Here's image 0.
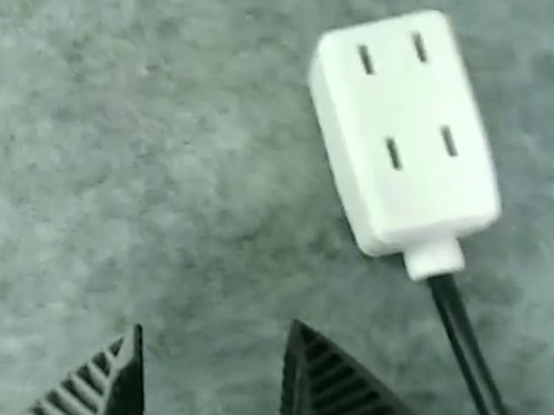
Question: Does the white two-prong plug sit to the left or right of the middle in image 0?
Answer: right

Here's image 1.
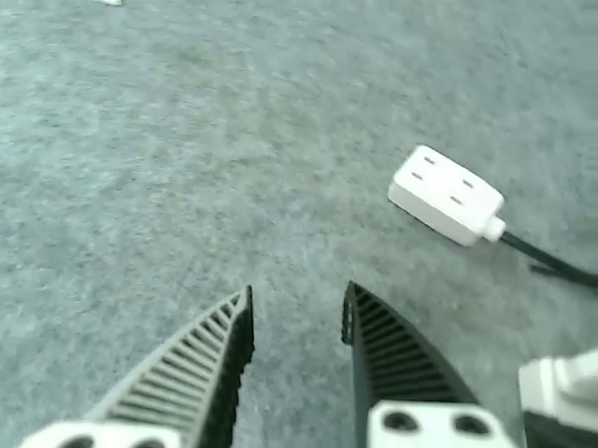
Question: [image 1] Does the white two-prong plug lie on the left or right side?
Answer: right

